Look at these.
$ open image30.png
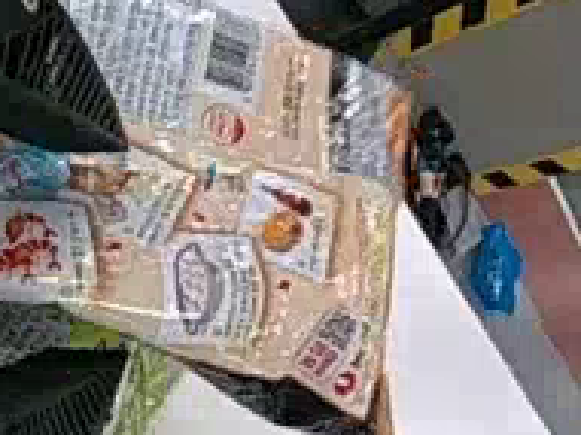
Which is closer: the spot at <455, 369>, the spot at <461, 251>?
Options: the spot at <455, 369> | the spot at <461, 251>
the spot at <455, 369>
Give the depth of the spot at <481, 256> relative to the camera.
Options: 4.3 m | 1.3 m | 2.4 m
2.4 m
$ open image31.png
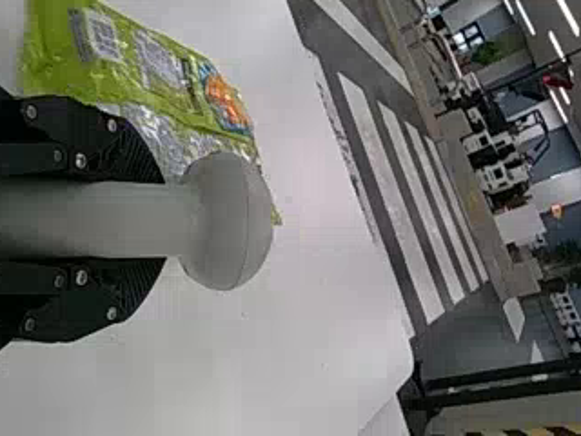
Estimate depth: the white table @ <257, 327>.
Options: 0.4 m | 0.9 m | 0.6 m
0.4 m
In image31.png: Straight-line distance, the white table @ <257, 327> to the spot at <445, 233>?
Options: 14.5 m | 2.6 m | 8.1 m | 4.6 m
4.6 m
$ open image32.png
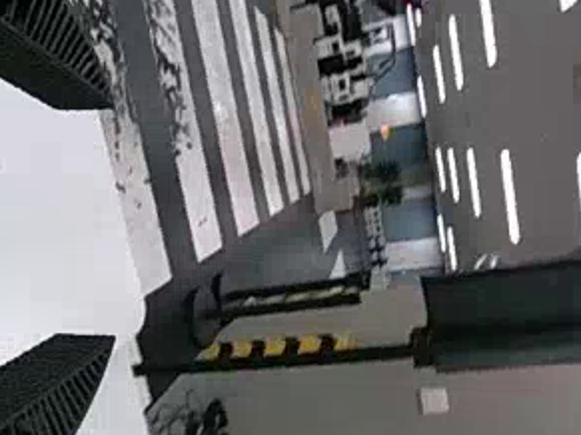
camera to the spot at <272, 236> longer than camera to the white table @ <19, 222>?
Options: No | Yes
Yes
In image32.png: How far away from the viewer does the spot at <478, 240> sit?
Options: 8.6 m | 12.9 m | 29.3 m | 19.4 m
8.6 m
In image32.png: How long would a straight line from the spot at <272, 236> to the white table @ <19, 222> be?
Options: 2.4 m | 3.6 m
3.6 m
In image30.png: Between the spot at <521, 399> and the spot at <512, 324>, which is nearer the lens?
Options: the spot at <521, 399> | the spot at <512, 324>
the spot at <521, 399>
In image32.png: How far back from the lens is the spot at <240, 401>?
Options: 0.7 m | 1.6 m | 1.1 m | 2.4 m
2.4 m
